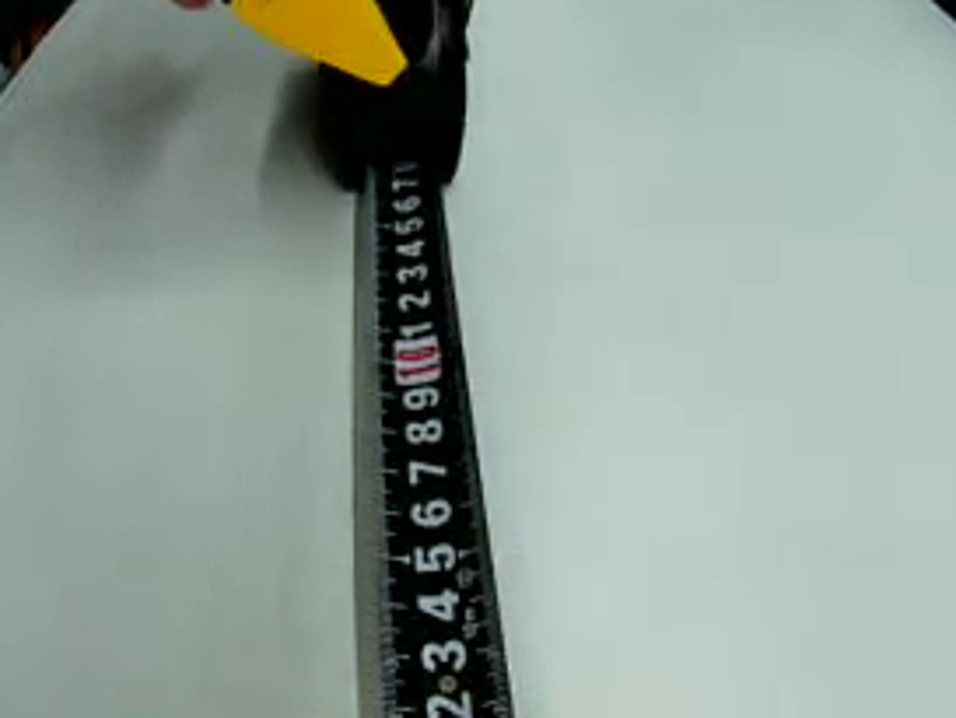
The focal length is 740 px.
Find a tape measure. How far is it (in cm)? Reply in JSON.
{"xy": [446, 695], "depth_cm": 12.3}
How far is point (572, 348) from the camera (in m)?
0.197
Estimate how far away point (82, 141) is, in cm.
25.6
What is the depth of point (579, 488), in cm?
17.2
